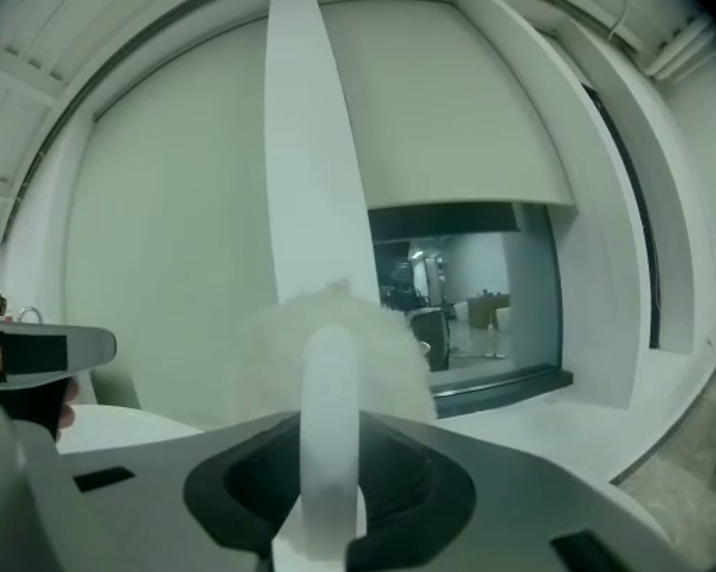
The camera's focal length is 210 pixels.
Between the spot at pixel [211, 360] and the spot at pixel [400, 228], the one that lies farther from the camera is the spot at pixel [400, 228].
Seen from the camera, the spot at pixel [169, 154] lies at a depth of 0.608 m.
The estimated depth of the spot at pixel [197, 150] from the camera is 0.606 m.
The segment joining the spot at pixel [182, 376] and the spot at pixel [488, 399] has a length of 1.091 m.
